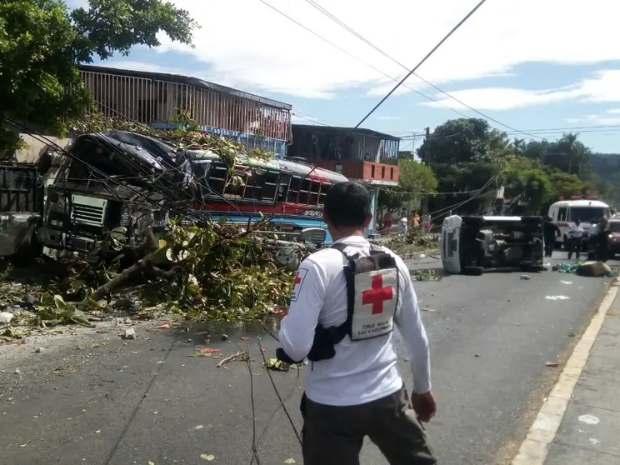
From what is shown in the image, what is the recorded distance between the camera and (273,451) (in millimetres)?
4907

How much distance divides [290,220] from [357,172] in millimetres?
21805

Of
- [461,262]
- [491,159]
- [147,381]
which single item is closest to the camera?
[147,381]

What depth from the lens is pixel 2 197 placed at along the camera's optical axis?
1619cm

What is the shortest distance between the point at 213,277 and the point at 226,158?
3779 millimetres

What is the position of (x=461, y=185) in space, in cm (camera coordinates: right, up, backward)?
(1077, 336, -4857)

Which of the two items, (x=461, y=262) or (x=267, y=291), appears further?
(x=461, y=262)

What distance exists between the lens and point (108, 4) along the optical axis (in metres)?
10.1

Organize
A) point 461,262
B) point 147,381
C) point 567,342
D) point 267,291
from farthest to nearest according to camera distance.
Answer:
point 461,262 → point 267,291 → point 567,342 → point 147,381

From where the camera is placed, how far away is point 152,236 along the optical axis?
448 inches

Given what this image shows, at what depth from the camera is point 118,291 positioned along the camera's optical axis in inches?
437

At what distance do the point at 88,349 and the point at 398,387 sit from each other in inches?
225

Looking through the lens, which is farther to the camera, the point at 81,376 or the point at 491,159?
the point at 491,159

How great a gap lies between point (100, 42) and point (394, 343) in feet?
20.8

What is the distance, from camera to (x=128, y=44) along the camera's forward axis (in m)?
10.5

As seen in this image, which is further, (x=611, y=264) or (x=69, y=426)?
(x=611, y=264)

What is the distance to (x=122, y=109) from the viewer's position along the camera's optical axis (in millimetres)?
23095

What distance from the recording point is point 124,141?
1296cm

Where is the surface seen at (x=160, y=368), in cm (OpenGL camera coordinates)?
(-159, -145, -706)

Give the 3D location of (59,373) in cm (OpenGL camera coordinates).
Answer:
(-254, -143, -670)

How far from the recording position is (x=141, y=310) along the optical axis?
33.7ft

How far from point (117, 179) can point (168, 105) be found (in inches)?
476

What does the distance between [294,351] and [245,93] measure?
84.9 ft
